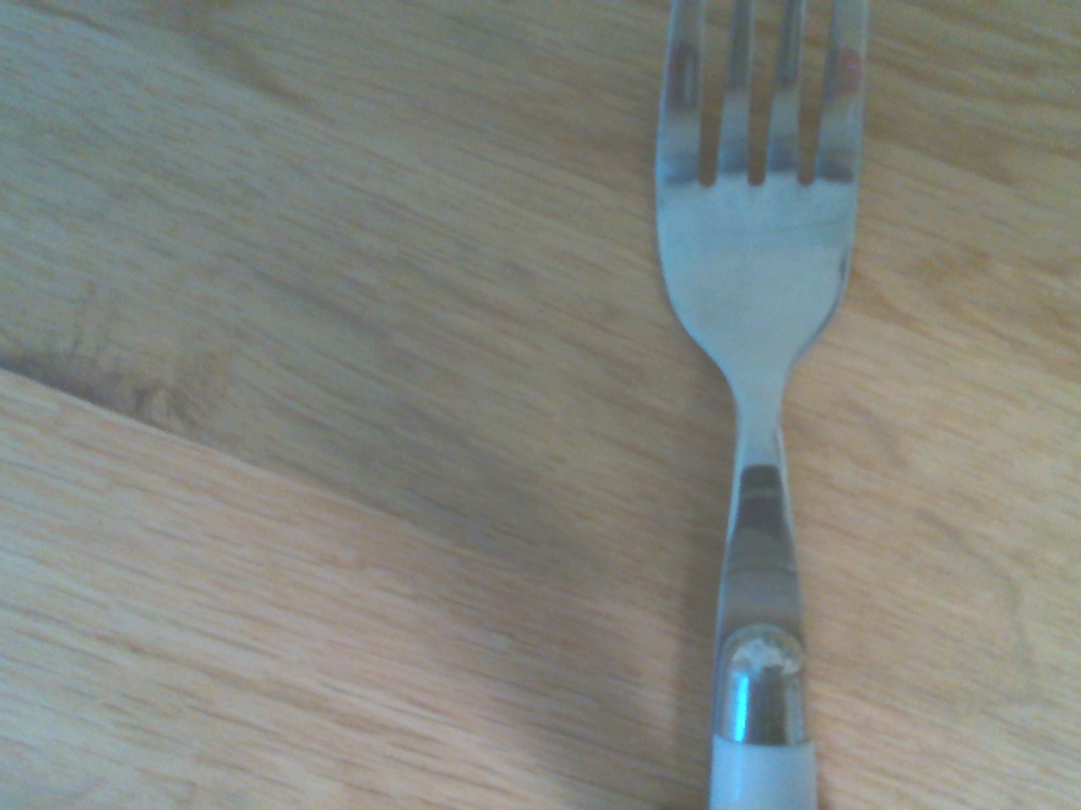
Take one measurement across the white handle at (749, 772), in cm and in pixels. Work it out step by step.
True span ≈ 1.4 cm
Endpoints: (711, 772), (816, 772)
Span in the image = 816 - 711 = 105 px
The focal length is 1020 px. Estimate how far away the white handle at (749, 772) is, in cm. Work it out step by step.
Distance from the camera = focal length * true span / span in the image = 1020 * 1.4 / 105 = 13.6 cm
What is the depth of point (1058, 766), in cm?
14.4
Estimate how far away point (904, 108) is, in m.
0.144
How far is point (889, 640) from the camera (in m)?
0.144
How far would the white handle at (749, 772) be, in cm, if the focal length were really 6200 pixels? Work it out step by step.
Distance from the camera = focal length * true span / span in the image = 6200 * 1.4 / 105 = 82.7 cm
